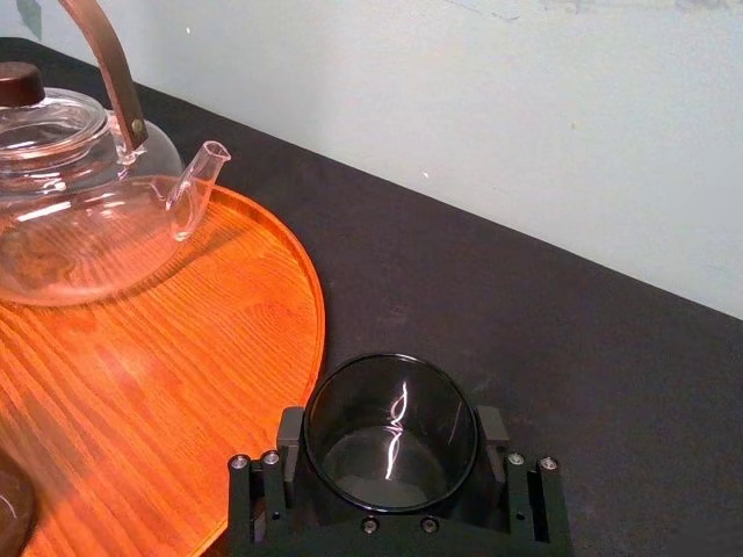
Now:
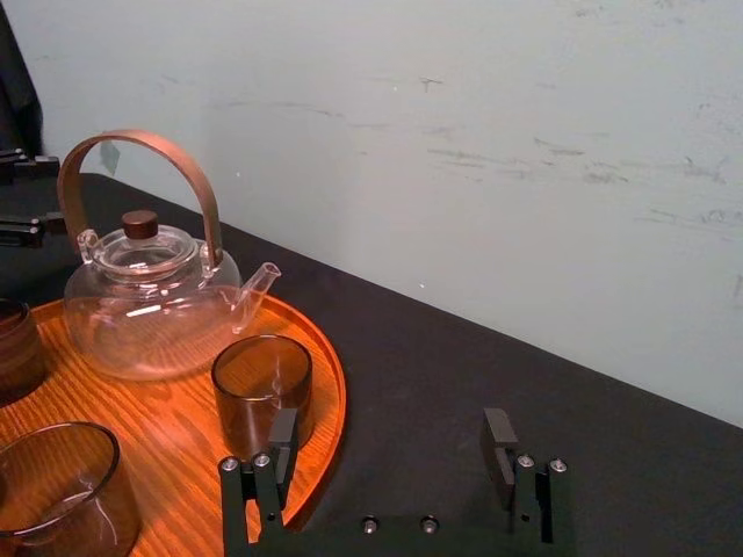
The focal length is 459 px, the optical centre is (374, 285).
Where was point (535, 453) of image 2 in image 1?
[574, 395]
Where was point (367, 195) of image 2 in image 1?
[353, 51]
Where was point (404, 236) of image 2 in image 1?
[403, 107]
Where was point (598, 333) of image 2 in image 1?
[656, 235]
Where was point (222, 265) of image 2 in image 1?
[147, 146]
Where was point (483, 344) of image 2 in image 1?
[503, 249]
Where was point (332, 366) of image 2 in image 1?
[308, 281]
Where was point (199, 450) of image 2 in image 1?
[127, 402]
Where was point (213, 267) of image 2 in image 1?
[131, 148]
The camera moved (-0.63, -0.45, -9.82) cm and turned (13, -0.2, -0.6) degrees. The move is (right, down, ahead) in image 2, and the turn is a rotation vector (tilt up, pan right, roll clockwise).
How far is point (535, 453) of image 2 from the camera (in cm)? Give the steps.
Same point in image 1: (574, 395)
Lens distortion: small
Corrected for the turn = (574, 395) rotated by (-13, 0.2, 0.6) degrees = (592, 516)
Disparity in y = 516 - 453 = 63 px
Pixels from centre = 516 - 285 = 231 px
Depth = (focal length * move down - pixels from centre * move ahead) / disparity = (459 * (-0.45) - 231 * (-9.82)) / 63 = (-206.55 - (-2268.42)) / 63 = 2061.87 / 63 = 32.7 cm
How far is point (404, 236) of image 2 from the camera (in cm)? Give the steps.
Same point in image 1: (403, 107)
Lens distortion: small
Corrected for the turn = (403, 107) rotated by (-13, 0.2, 0.6) degrees = (404, 219)
Disparity in y = 219 - 236 = -17 px
Pixels from centre = 219 - 285 = -66 px
Depth = (focal length * move down - pixels from centre * move ahead) / disparity = (459 * (-0.45) - (-66) * (-9.82)) / (-17) = (-206.55 - 648.12) / (-17) = -854.67 / (-17) = 50.3 cm
